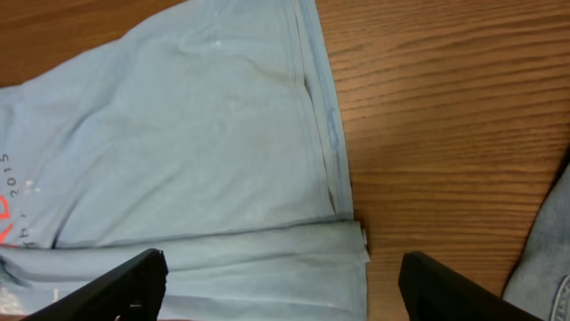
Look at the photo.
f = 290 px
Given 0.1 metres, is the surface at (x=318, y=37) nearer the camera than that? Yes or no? No
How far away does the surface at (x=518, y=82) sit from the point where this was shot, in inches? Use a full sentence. The surface at (x=518, y=82) has a depth from the camera of 10 inches.
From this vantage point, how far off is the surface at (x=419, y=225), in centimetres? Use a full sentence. Seen from the camera, the surface at (x=419, y=225) lies at a depth of 28 centimetres.
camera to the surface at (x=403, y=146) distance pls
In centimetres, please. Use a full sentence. In camera coordinates, the surface at (x=403, y=146) has a depth of 27 centimetres.
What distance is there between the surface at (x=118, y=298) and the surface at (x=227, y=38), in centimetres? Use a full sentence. The distance of the surface at (x=118, y=298) from the surface at (x=227, y=38) is about 28 centimetres.
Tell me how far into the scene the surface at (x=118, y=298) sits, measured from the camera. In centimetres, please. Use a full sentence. In this image, the depth of the surface at (x=118, y=298) is roughly 7 centimetres.
